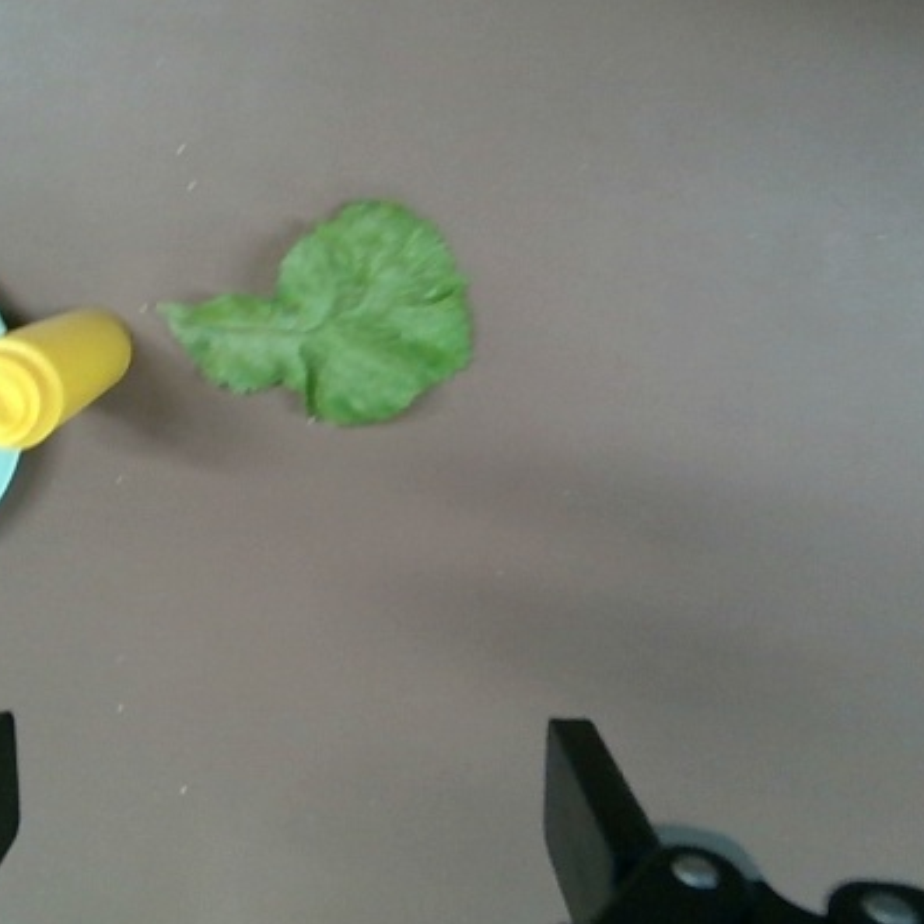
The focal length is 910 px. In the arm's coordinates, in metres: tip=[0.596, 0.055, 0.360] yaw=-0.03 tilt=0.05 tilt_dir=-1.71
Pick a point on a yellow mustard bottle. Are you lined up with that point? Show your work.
Yellow mustard bottle: pixel (43, 374)
Going straight down, the gripper lands at: (325, 409)
Error right in the picture ≈ -0.120 m
Error up in the picture ≈ 0.036 m
Picture right, in the arm's axes = (cos(yaw), sin(yaw)) = (cos(-0.03), sin(-0.03)) = (1.000, -0.030)
Picture up, in the arm's axes = (-sin(yaw), cos(yaw)) = (0.030, 1.000)
Move = error right × picture right + error up × picture up = -0.120 × (1.000, -0.030) + 0.036 × (0.030, 1.000) = (-0.119, 0.040) m
Goal = tip + move = (0.596, 0.055) + (-0.119, 0.040) = (0.477, 0.095) m
Distance to move = √((-0.119)² + 0.040²) = 0.126 m
Lined up (within 0.02 m)? 0.126 ≥ 0.02, so no
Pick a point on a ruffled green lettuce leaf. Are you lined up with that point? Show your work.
Ruffled green lettuce leaf: pixel (344, 313)
Going straight down, the gripper lands at: (325, 409)
Error right in the picture ≈ 0.011 m
Error up in the picture ≈ 0.054 m
Picture right, in the arm's axes = (cos(yaw), sin(yaw)) = (cos(-0.03), sin(-0.03)) = (1.000, -0.030)
Picture up, in the arm's axes = (-sin(yaw), cos(yaw)) = (0.030, 1.000)
Move = error right × picture right + error up × picture up = 0.011 × (1.000, -0.030) + 0.054 × (0.030, 1.000) = (0.013, 0.054) m
Goal = tip + move = (0.596, 0.055) + (0.013, 0.054) = (0.609, 0.109) m
Distance to move = √(0.013² + 0.054²) = 0.056 m
Lined up (within 0.02 m)? 0.056 ≥ 0.02, so no
